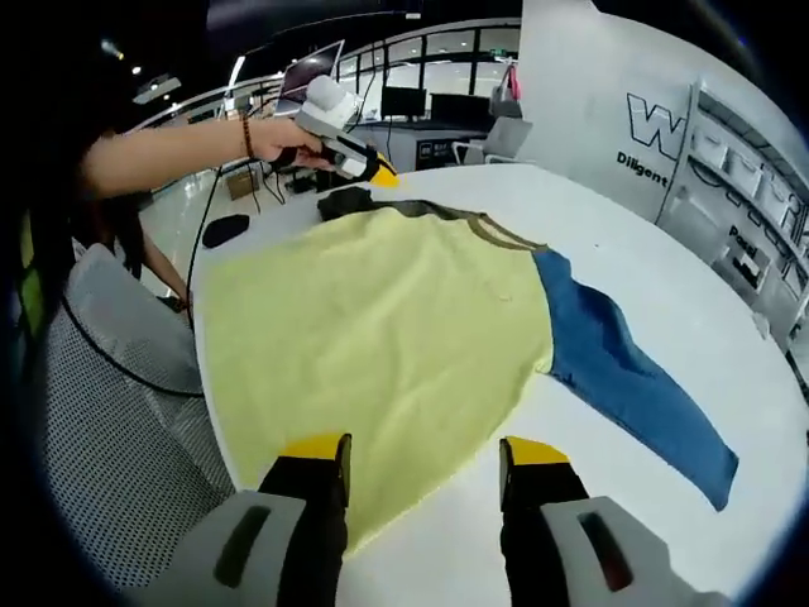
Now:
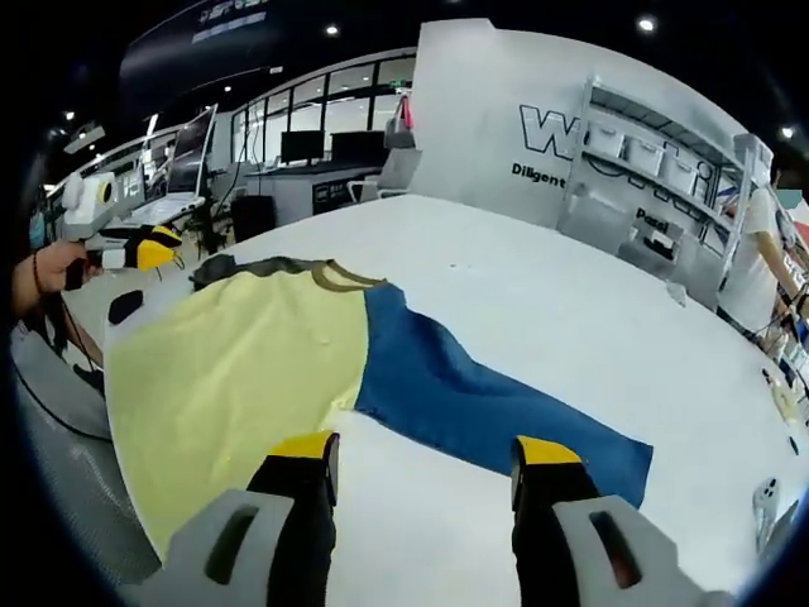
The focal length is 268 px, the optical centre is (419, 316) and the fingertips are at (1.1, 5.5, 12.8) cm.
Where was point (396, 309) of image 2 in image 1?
[565, 277]
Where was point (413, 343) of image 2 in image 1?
[587, 315]
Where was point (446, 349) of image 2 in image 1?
[620, 326]
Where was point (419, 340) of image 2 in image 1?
[591, 314]
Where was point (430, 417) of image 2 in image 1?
[610, 392]
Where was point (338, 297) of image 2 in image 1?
[505, 254]
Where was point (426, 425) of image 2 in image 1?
[609, 399]
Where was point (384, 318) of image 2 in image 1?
[558, 284]
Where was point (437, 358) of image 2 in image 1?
[611, 334]
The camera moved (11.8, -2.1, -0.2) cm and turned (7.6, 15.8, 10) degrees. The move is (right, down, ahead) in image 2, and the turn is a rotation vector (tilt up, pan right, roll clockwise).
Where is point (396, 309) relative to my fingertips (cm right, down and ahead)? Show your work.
Match in image 1: (565, 277)
Lens distortion: too large to triangulate
Estimated depth ≈ 34.5 cm
Right of the camera = (x − centre x) × depth / focal length = (396 − 419) × 34.5 / 268 = -3.0 cm
Down from the camera = (y − centre y) × depth / focal length = (309 − 316) × 34.5 / 268 = -0.9 cm
From the fingertips = (right, down, depth) − fingertips = (-3.0, -0.9, 34.5) − (1.1, 5.5, 12.8) = (-4.1, -6.4, 21.7) cm
Between the fingers? no
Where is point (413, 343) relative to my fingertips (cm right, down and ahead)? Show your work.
Match in image 1: (587, 315)
Lens distortion: too large to triangulate
Estimated depth ≈ 29.8 cm
Right of the camera = (x − centre x) × depth / focal length = (413 − 419) × 29.8 / 268 = -0.7 cm
Down from the camera = (y − centre y) × depth / focal length = (343 − 316) × 29.8 / 268 = 3.0 cm
From the fingertips = (right, down, depth) − fingertips = (-0.7, 3.0, 29.8) − (1.1, 5.5, 12.8) = (-1.8, -2.5, 17.0) cm
Between the fingers? no
